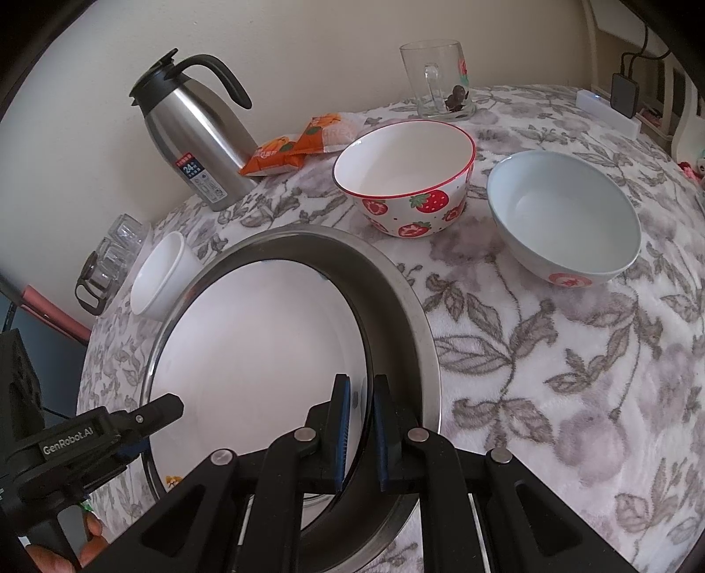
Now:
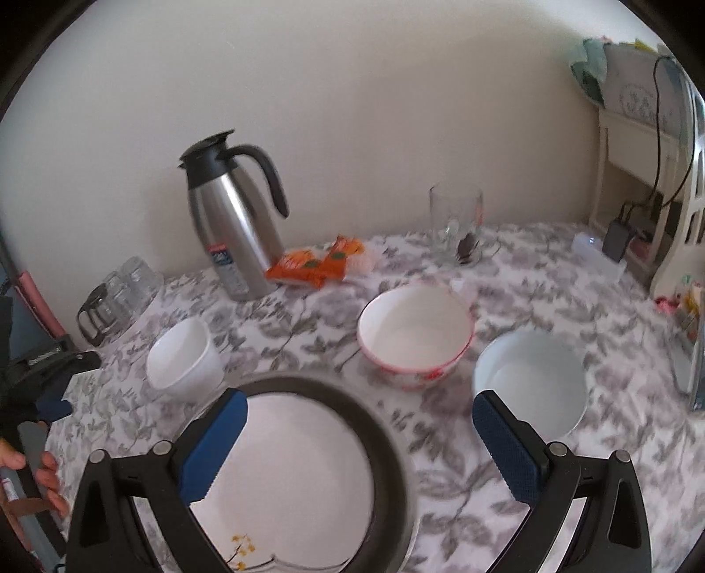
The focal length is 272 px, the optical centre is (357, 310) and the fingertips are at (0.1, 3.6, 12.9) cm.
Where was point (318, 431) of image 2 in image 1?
[295, 293]
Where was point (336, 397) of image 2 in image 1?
[310, 246]
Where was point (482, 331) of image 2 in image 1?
[490, 168]
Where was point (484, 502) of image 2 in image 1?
[536, 375]
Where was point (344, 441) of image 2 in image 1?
[325, 294]
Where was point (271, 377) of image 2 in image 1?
[237, 250]
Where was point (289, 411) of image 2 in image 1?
[260, 282]
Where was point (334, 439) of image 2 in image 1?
[314, 296]
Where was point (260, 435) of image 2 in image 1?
[234, 320]
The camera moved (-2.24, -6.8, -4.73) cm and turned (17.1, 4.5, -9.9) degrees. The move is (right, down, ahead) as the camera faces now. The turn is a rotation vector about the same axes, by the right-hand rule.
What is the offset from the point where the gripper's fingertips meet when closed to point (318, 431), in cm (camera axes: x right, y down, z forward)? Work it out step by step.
In image 1: (295, 293)
Lens distortion: too large to triangulate
Depth ≈ 20.5 cm
Right of the camera ≈ -3.2 cm
Down from the camera ≈ 9.8 cm
Offset = (right, down, depth) − fingertips = (-3.2, 9.8, 20.5) − (0.1, 3.6, 12.9) = (-3.3, 6.2, 7.6) cm
Would the fingertips close on that exact spot? no
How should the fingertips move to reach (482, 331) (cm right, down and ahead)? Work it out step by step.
In image 1: (490, 168)
Lens distortion: too large to triangulate
Depth ≈ 30.2 cm
Right of the camera ≈ 15.0 cm
Down from the camera ≈ 2.4 cm
Offset = (right, down, depth) − fingertips = (15.0, 2.4, 30.2) − (0.1, 3.6, 12.9) = (14.9, -1.2, 17.3) cm
Would the fingertips close on that exact spot? no
